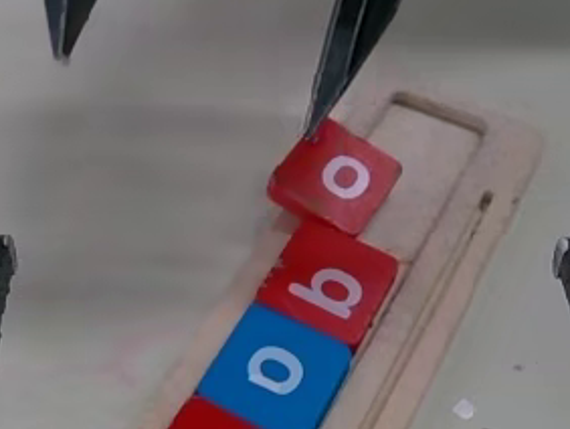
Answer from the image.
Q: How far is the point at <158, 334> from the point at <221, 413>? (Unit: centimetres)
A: 2.9 cm
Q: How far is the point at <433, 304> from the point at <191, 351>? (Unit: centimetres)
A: 6.6 cm
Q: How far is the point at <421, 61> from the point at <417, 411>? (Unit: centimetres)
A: 12.6 cm
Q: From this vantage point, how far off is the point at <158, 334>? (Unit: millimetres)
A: 210 mm
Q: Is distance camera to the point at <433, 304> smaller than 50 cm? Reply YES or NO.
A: YES
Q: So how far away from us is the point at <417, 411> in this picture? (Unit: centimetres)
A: 20.1 cm
